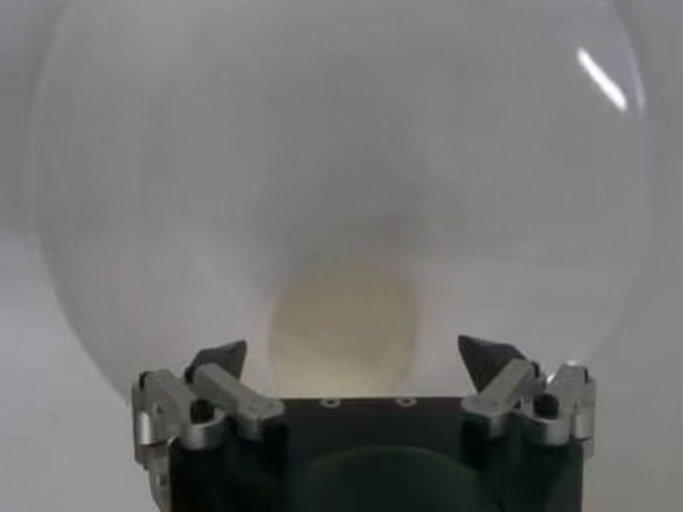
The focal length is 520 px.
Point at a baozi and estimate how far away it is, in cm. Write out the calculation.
Location: (343, 325)
Edge pixels: (271, 328), (415, 328)
Size in the image = 415 - 271 = 144 px
Real size ≈ 8.0 cm
Distance = focal length * real size / size in the image = 520 * 8.0 / 144 = 28.9 cm
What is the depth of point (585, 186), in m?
0.284
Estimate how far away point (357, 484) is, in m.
0.126
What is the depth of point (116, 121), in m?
0.237
